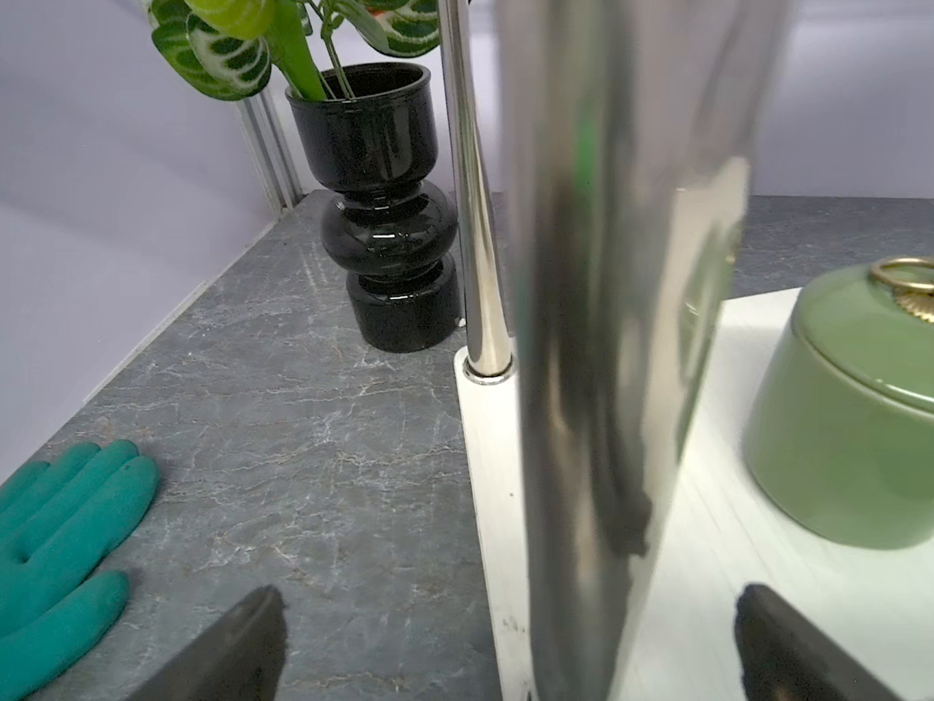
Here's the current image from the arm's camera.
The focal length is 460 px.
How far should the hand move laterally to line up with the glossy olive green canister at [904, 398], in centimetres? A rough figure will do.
Right by 12 cm.
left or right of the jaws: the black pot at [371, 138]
Left.
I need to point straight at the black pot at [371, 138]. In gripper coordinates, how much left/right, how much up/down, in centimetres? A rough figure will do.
Left by 8 cm / up by 7 cm.
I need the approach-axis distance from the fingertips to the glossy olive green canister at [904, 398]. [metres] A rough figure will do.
Around 0.05 m.
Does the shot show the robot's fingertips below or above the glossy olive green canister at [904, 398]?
Below.
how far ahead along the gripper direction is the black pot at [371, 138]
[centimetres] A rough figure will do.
Around 24 cm.
